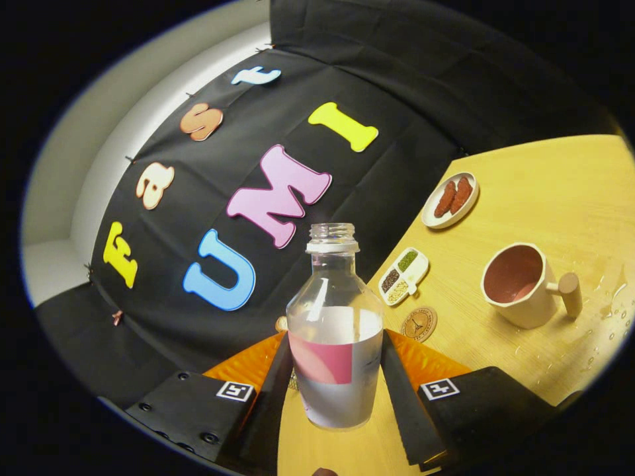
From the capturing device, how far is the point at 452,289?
36.3cm

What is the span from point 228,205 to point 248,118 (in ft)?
1.52

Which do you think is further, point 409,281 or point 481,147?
point 481,147

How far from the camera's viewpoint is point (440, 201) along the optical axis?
1.917 feet

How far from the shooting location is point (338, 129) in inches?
31.07

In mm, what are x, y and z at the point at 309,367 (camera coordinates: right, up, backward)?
(-7, -87, -106)

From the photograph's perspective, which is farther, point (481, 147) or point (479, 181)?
point (481, 147)

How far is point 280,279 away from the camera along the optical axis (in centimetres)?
77.1

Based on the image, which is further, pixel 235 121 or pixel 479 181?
pixel 235 121

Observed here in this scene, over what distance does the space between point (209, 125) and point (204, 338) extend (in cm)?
108.7

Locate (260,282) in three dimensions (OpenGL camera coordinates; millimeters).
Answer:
(-214, -186, -769)

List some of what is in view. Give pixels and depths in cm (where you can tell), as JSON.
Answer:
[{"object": "yellow wooden table", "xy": [559, 185]}, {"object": "bottle", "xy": [334, 330], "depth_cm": 10.3}, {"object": "small round coaster", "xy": [419, 324], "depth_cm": 36.7}, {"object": "little white divided dish", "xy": [403, 276], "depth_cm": 51.9}, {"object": "cup", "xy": [519, 284]}, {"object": "white oval plate", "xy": [450, 199], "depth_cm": 54.0}]

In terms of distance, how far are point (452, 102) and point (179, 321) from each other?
1632 mm

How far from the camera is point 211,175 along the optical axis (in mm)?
776

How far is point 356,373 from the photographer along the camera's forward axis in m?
0.10

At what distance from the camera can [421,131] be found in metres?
0.80

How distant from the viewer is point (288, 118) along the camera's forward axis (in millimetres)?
787

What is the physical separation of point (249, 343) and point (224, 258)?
0.41m
